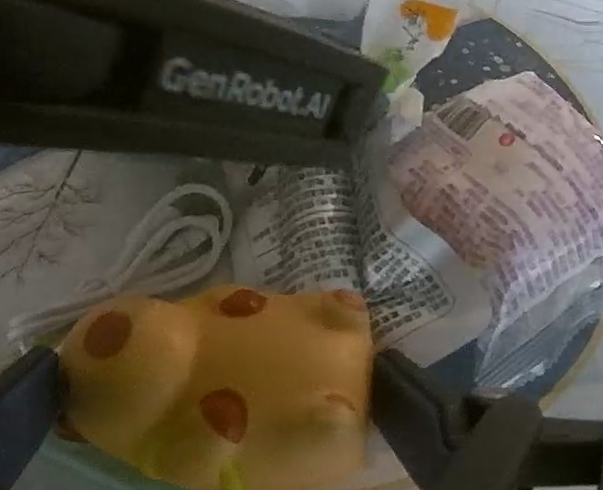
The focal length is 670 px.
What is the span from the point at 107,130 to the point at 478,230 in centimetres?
9.3

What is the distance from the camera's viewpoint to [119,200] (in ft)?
0.719

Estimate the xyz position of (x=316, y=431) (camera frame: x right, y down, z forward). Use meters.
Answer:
(0.003, 0.033, 0.118)

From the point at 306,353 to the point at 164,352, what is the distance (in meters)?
0.026

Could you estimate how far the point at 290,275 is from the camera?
16.2 cm

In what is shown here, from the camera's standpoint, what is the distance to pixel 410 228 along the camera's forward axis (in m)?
0.153

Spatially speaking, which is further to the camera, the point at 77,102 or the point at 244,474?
the point at 244,474

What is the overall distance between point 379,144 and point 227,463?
87mm

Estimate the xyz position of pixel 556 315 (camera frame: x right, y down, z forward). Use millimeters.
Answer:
(60, 17, 152)

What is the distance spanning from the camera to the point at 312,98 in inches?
4.24

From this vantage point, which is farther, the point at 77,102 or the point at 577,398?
the point at 577,398

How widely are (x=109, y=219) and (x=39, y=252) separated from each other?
0.025 meters

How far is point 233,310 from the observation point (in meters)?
0.130

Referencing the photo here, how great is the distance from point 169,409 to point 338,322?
0.035 metres

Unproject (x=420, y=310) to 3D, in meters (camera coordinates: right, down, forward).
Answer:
(0.026, 0.015, 0.148)

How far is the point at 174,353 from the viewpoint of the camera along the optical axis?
0.123 m

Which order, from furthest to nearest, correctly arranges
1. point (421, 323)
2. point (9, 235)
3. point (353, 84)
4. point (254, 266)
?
point (9, 235) > point (254, 266) > point (421, 323) > point (353, 84)

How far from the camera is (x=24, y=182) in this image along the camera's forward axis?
22.3 cm

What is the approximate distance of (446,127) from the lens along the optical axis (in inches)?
6.56

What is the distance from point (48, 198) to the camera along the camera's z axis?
0.718ft

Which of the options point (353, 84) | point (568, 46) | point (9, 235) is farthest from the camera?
point (568, 46)

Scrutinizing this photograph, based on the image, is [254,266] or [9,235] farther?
[9,235]

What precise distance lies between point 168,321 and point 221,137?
43 mm
